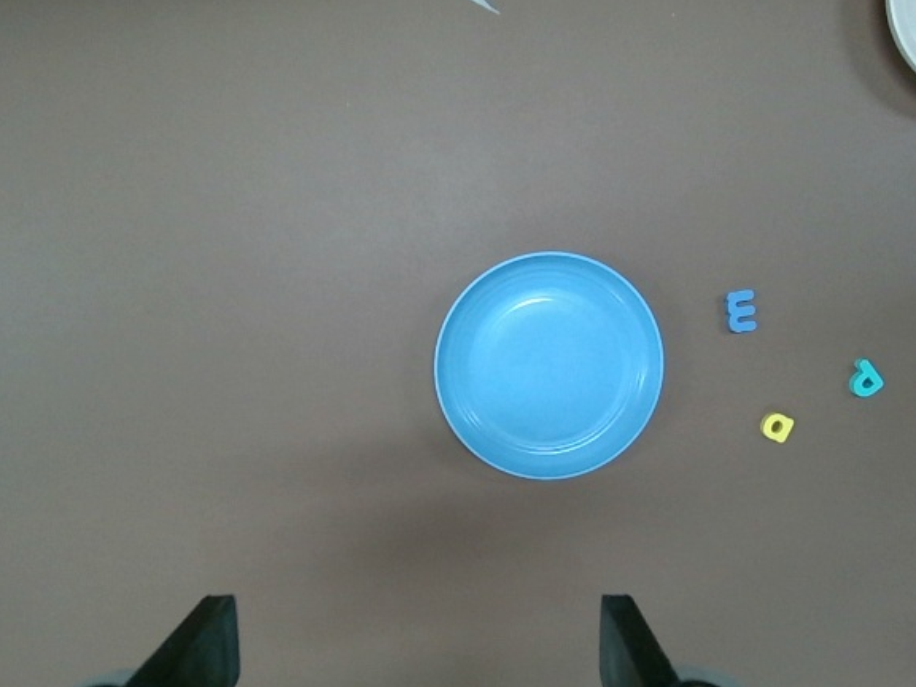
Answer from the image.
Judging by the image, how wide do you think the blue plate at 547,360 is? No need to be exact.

20 centimeters

